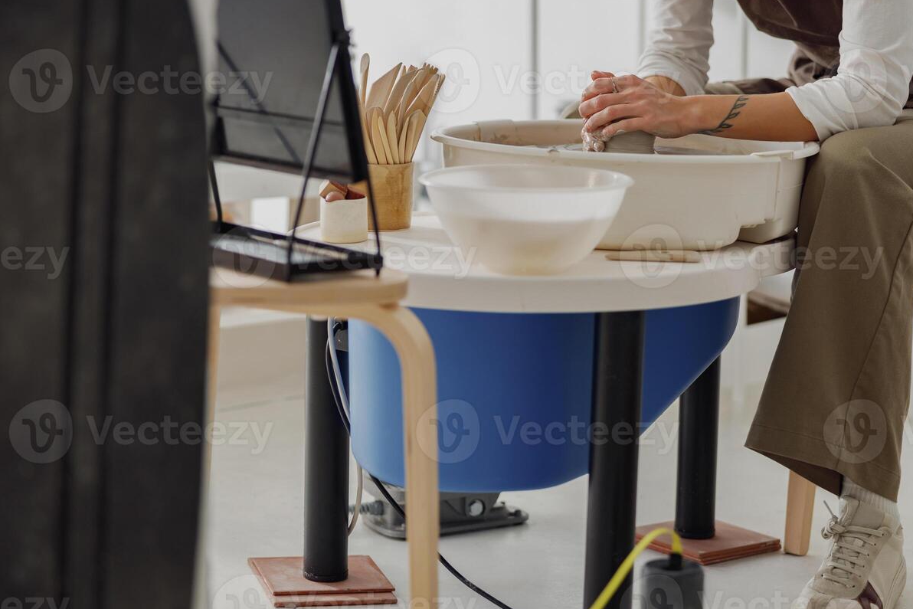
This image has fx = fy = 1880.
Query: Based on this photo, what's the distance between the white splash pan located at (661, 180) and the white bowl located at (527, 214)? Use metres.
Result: 0.25 m
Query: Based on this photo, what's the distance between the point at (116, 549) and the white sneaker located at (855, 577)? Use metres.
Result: 1.05 m
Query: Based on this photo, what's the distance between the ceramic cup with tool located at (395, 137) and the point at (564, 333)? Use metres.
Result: 0.31 m
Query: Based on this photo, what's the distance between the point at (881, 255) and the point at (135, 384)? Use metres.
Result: 0.99 m
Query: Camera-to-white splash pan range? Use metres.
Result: 2.08 m
